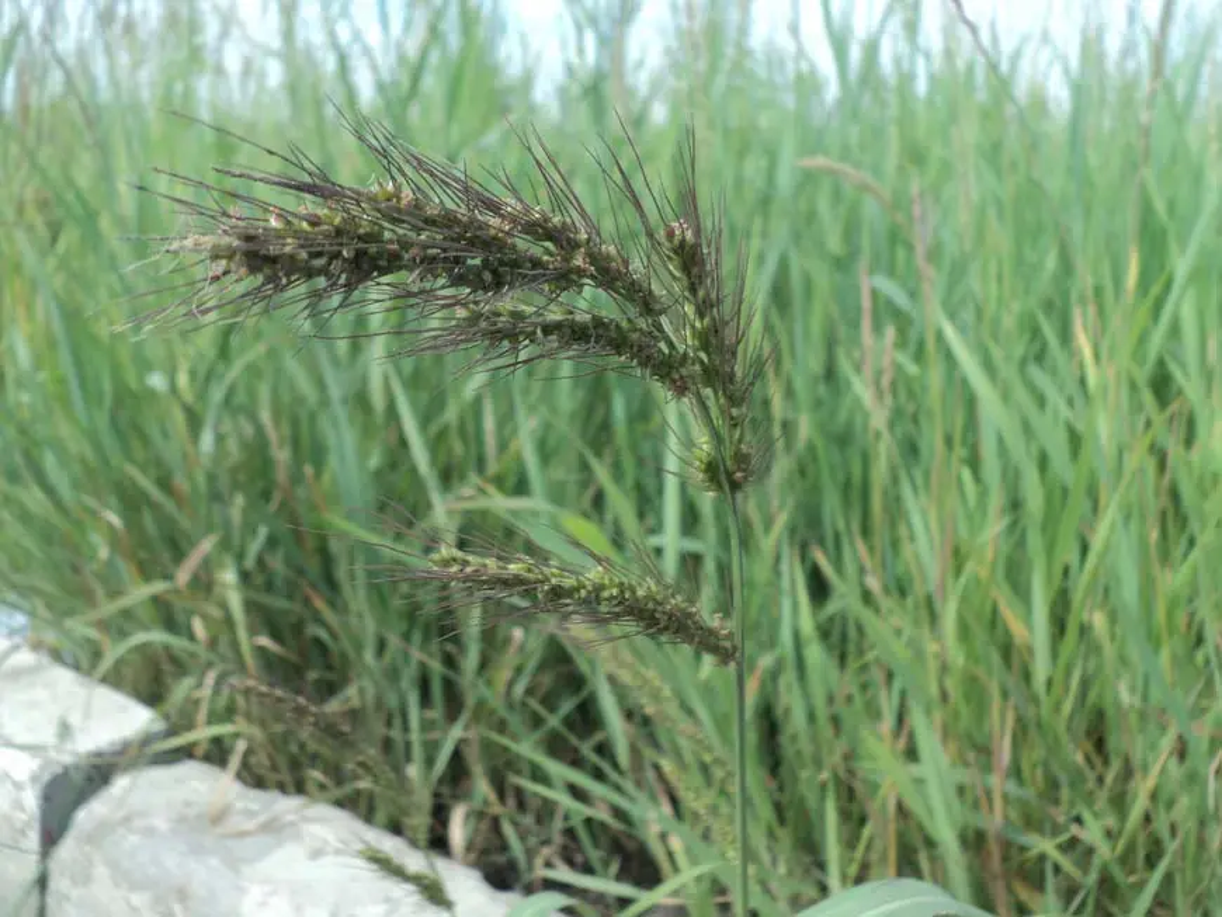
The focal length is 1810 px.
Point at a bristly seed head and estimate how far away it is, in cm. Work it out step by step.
Pixel: (579, 596)
Edge pixels: (405, 570), (731, 632)
Size in pixels = sqrt((731 - 405)^2 + (632 - 570)^2) = 332 px
Physical size: about 7.0 cm
Depth = focal length * physical size / size in pixels = 1810 * 7.0 / 332 = 38.2 cm
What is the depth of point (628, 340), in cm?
35.4
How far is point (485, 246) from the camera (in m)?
0.34
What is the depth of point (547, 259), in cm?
34.1
